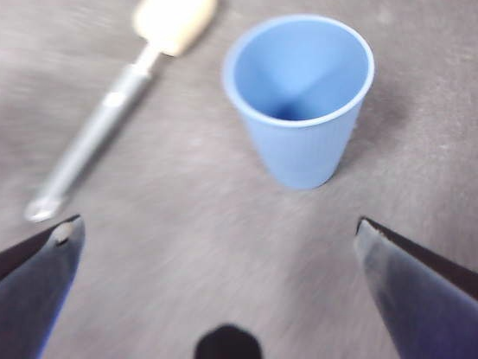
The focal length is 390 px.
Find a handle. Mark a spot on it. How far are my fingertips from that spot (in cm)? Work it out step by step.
Where the fingertips would meet: pixel (221, 225), depth ≈ 13.4 cm
Handle: pixel (130, 86), depth ≈ 37.2 cm
Ahead = object depth - fingertip depth = 37.2 - 13.4 = 23.8 cm
Right of the fingertips ≈ -8.8 cm
Down from the fingertips ≈ -8.7 cm
Straight-line distance = √(ahead² + right² + down²) = √(23.8² + (-8.8)² + (-8.7)²) = 26.8 cm
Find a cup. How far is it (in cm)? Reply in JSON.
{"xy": [298, 73], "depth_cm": 27.8}
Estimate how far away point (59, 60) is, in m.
0.435
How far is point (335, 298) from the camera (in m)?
0.260
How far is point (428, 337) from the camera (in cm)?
7.9
